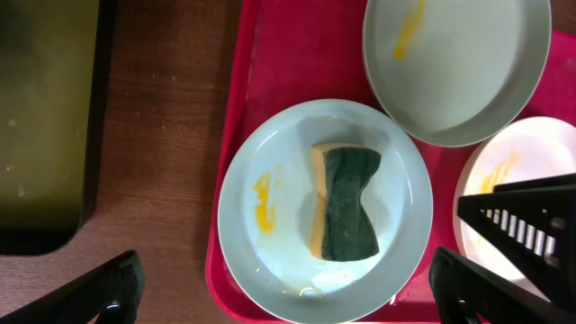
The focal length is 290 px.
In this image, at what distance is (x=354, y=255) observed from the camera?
0.228 m

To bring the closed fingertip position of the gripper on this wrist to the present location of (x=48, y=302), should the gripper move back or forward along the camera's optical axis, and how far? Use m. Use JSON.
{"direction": "back", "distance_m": 0.032}

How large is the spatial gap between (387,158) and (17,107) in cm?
29.1

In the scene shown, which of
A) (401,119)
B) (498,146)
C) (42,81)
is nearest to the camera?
(42,81)

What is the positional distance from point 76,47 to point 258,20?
13.7 centimetres

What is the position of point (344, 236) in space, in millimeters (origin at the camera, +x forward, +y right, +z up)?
(227, 43, -57)

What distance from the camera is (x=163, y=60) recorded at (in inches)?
8.97

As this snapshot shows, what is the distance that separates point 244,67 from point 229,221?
12.3 centimetres

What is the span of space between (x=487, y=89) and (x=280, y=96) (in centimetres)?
21.1

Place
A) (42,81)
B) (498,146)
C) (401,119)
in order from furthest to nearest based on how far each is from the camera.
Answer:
(498,146) > (401,119) > (42,81)

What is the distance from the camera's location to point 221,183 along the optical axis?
0.224 metres

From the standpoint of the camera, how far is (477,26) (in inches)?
10.98

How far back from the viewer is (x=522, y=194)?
170mm

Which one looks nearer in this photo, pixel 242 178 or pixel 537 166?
pixel 242 178

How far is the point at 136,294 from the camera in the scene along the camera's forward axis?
0.300ft

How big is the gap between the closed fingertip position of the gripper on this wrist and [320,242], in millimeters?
147

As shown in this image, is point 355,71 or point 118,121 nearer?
point 118,121

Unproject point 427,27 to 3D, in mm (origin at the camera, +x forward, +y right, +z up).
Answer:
(266, 127, 124)

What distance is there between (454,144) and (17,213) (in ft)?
1.168

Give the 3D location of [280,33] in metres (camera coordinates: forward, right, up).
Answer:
(0.246, -0.007, 0.109)

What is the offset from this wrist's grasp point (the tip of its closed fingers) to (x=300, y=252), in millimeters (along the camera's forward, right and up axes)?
(159, 11, -44)

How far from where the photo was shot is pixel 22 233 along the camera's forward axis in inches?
8.05

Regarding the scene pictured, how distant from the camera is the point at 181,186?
23.3 centimetres

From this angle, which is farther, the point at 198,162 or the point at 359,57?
the point at 359,57

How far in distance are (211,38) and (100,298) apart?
0.694 feet

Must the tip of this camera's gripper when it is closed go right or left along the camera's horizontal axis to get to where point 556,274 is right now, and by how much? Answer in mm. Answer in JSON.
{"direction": "right", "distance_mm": 143}

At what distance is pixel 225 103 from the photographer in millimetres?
240
